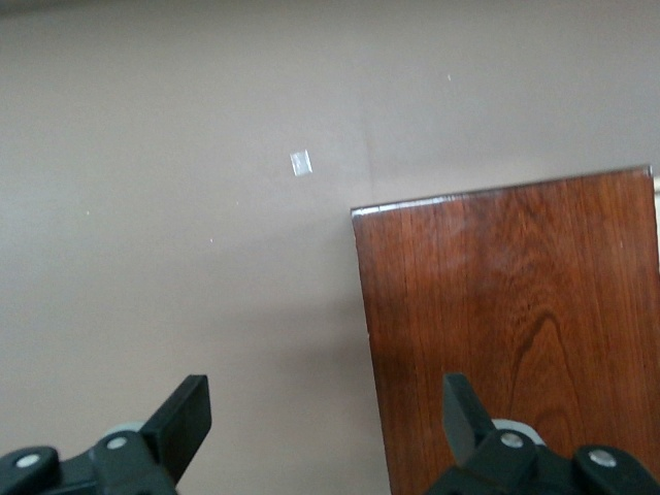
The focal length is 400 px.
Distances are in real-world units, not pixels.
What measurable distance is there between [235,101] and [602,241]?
0.47 metres

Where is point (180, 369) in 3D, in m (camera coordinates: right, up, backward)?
(-0.223, -0.173, -0.584)

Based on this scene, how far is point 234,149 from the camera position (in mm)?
554

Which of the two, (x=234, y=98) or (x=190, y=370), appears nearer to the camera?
(x=234, y=98)

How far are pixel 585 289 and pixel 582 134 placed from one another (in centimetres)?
29.2

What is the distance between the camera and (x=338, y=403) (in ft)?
1.90

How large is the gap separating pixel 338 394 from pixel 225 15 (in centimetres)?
55.0

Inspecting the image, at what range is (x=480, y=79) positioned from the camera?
1.746 ft

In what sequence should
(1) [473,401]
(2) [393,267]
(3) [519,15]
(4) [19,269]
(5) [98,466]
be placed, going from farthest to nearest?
1. (4) [19,269]
2. (3) [519,15]
3. (2) [393,267]
4. (1) [473,401]
5. (5) [98,466]

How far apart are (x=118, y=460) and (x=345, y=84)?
526 millimetres

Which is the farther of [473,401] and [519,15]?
[519,15]

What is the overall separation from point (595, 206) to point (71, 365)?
695 millimetres

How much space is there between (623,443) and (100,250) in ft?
2.16

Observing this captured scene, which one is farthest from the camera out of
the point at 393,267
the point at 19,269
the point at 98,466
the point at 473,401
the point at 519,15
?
the point at 19,269

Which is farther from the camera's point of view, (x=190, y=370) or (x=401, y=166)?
(x=190, y=370)

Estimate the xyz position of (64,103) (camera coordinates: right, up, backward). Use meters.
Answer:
(-0.379, 0.209, -0.558)

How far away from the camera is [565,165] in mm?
536

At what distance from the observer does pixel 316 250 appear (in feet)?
1.84

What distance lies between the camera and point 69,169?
1.856 feet

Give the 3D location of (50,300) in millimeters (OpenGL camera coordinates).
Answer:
(-417, -71, -583)

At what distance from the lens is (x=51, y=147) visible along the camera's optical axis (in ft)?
1.85

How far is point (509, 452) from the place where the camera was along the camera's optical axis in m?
0.10

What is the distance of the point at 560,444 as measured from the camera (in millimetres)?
359
